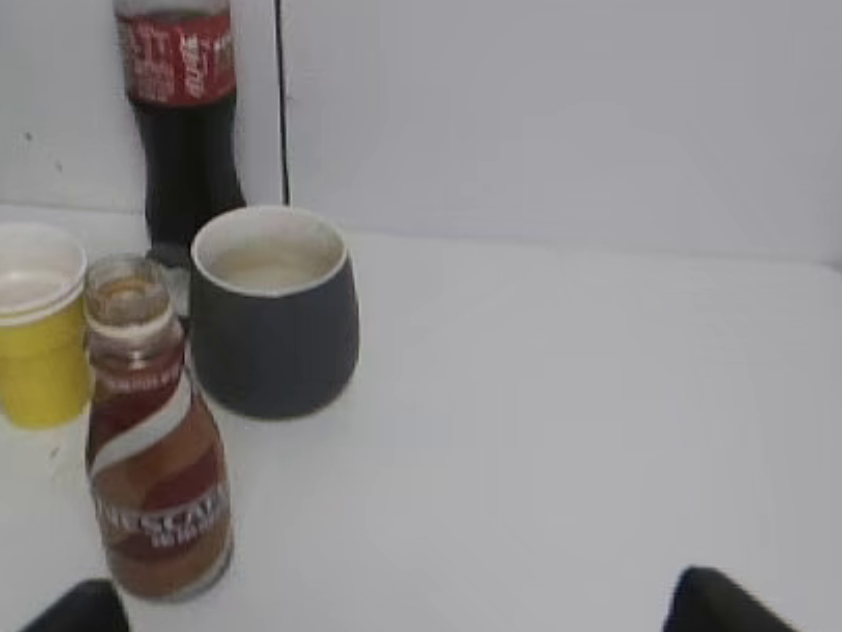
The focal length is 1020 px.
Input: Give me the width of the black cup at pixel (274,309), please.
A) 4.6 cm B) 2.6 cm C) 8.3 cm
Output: C
